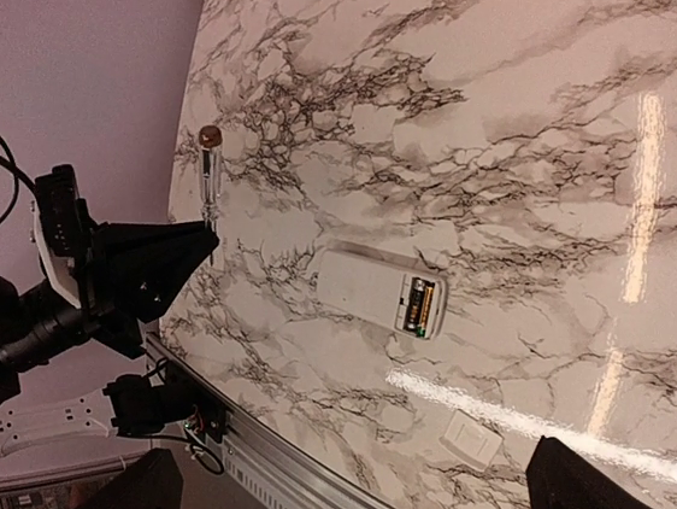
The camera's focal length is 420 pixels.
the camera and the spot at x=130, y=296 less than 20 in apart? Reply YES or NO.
YES
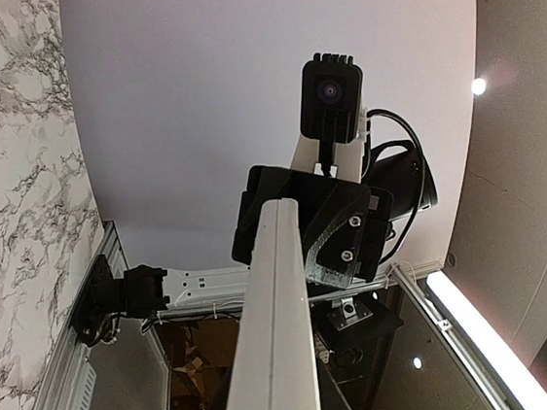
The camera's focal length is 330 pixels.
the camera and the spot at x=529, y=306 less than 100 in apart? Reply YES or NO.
YES
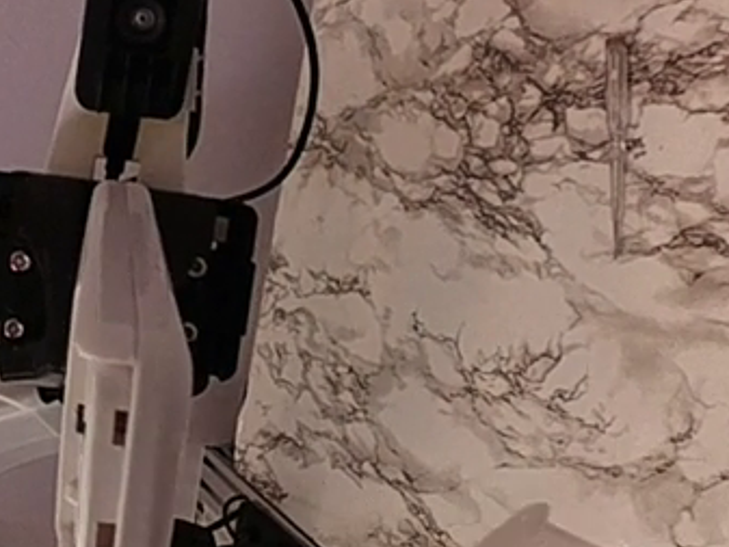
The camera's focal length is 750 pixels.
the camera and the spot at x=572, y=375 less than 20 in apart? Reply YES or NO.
YES
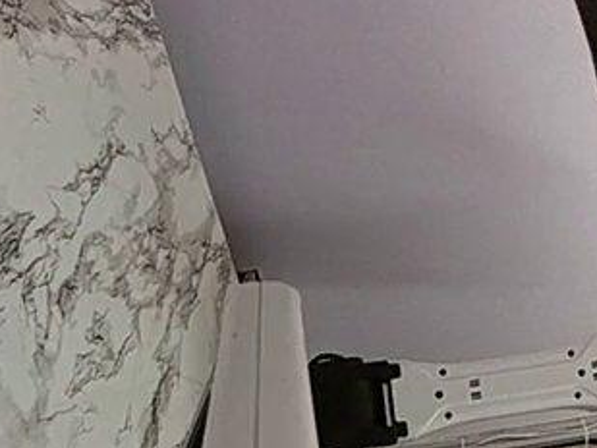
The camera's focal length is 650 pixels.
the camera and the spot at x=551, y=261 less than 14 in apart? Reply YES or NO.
NO
